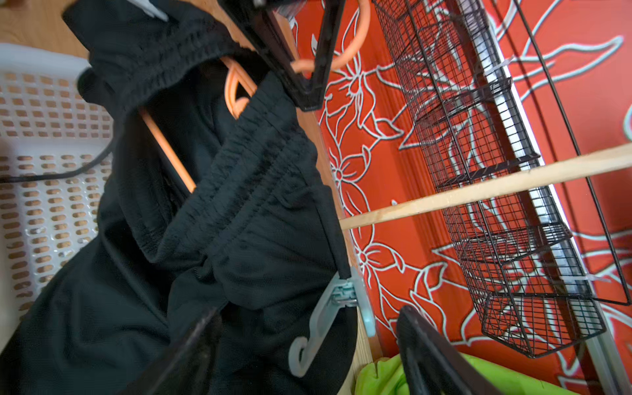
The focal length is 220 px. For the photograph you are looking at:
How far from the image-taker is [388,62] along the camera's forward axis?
20.75 inches

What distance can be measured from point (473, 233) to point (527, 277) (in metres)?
0.103

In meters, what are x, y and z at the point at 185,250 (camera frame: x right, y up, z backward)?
(-0.111, -0.048, -0.198)

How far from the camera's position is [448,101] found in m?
0.446

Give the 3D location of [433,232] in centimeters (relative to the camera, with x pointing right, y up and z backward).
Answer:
(28.4, -8.5, -50.6)

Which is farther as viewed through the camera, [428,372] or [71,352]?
[71,352]

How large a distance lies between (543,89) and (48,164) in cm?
70.2

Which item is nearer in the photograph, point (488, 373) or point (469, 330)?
point (488, 373)

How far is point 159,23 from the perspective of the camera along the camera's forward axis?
15.2cm

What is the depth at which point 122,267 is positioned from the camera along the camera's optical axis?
0.238m

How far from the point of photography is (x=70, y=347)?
221 mm

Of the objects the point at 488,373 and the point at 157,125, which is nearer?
the point at 157,125

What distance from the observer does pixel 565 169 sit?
0.187 meters

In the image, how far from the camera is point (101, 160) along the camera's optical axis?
0.284m

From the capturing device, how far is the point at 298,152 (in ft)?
0.494

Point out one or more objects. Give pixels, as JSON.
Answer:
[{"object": "orange hanger", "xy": [233, 84]}, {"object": "pale blue clothespin", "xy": [328, 314]}]

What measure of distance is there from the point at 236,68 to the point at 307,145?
0.226ft

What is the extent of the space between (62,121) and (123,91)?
16.5cm
